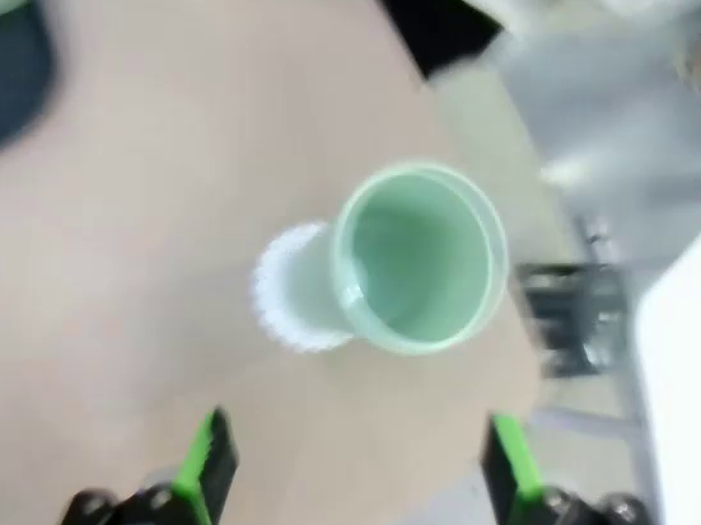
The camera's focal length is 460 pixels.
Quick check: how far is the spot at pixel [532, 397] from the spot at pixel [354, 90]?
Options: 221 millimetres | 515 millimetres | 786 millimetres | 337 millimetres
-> 337 millimetres
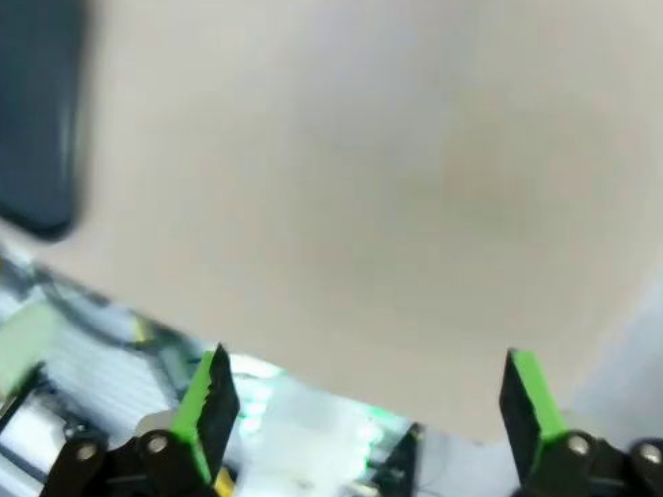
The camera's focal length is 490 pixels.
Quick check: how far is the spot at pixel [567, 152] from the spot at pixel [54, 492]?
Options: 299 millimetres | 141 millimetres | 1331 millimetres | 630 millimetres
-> 299 millimetres
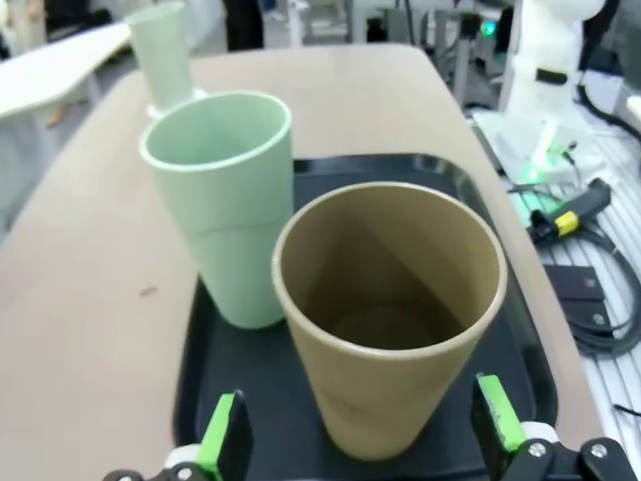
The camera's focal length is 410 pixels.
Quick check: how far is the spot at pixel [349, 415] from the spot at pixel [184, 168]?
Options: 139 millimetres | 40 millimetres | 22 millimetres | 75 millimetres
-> 139 millimetres
